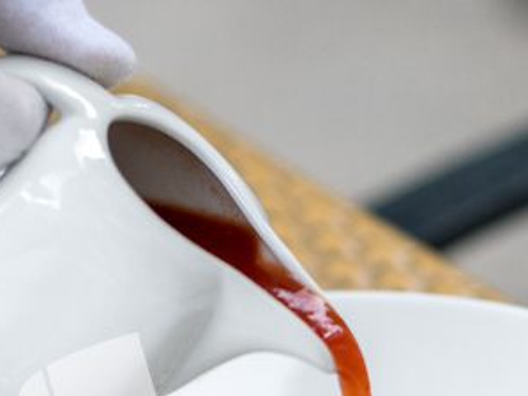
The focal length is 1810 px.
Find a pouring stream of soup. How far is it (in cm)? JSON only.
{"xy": [341, 356], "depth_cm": 41.6}
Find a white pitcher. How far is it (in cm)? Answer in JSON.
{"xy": [94, 262], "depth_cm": 38.9}
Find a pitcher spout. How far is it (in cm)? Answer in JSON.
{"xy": [249, 331], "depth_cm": 41.1}
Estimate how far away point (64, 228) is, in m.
0.39
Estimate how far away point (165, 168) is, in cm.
42.0
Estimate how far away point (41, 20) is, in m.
0.40
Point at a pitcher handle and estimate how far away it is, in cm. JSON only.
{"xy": [55, 94], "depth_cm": 39.3}
